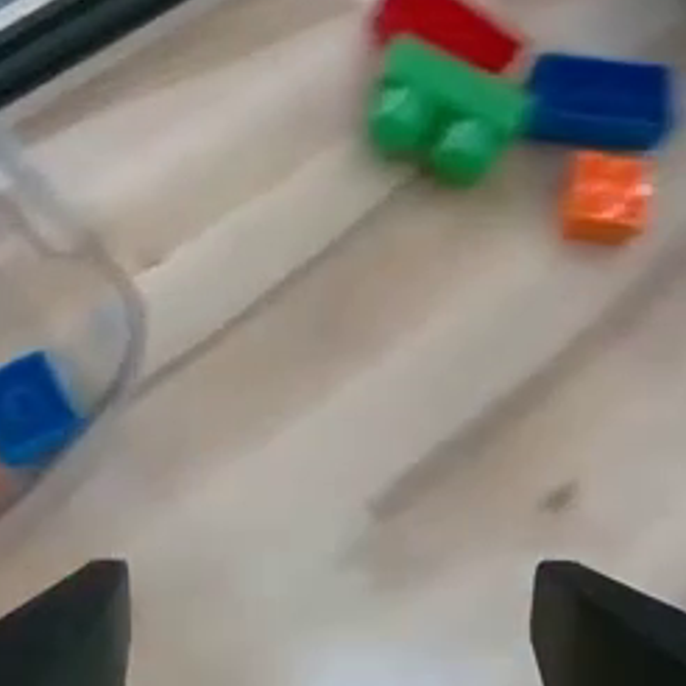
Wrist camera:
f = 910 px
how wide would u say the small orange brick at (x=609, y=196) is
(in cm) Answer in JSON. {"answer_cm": 3.7}
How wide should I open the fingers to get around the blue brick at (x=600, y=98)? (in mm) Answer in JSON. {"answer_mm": 38}
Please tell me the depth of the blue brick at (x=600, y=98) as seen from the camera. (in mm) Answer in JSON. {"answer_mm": 397}
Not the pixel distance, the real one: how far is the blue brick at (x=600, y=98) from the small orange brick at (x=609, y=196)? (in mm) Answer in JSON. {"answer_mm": 47}
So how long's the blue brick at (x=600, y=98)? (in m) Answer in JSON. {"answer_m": 0.064}
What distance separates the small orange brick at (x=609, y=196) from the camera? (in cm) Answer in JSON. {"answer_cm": 38.8}
